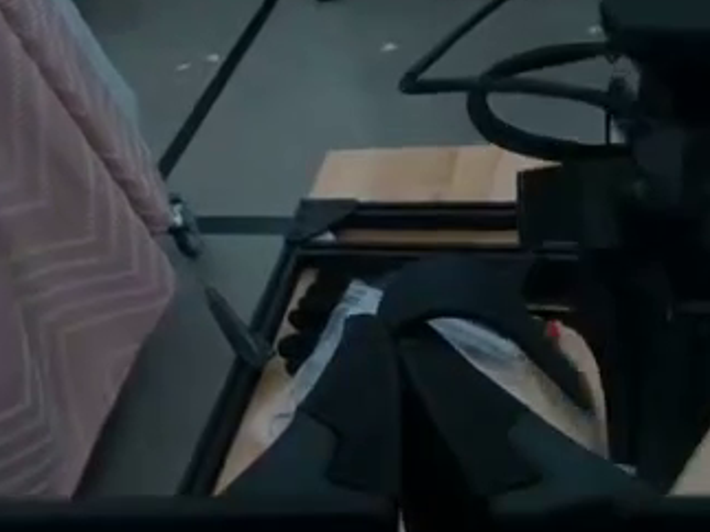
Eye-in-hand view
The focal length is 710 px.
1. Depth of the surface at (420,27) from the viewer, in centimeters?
about 250.1 cm
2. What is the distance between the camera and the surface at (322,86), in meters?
about 2.385 m
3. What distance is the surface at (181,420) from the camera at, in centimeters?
about 145.7 cm
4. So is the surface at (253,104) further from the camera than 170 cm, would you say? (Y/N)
Y
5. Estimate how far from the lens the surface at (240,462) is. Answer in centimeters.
about 56.0 cm
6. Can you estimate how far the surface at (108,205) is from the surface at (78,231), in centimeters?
about 7.5 cm
